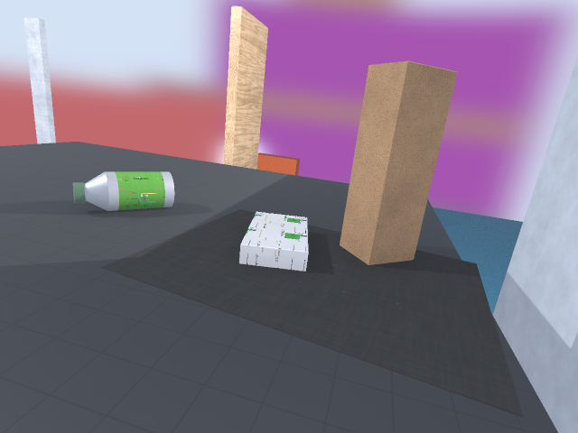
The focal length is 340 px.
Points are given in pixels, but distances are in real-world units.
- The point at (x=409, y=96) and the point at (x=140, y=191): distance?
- 40.7 cm
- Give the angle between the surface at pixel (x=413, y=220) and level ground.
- 90°
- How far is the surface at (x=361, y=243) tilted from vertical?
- 0°
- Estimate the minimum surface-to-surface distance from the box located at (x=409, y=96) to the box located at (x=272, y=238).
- 5.0 cm
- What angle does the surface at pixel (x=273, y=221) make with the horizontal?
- 0°
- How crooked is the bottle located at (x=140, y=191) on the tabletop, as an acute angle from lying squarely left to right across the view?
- 34°
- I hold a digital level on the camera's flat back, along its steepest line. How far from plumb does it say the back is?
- 17°
